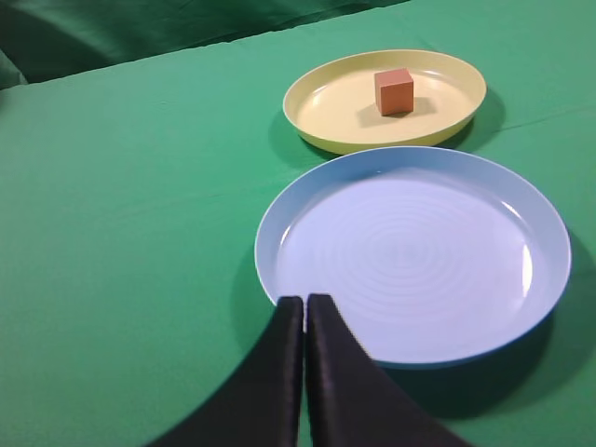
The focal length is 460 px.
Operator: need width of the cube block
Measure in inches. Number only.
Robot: 1.4
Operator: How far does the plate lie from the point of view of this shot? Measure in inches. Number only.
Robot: 19.5
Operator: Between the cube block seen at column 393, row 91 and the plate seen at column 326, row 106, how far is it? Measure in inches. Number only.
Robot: 3.0
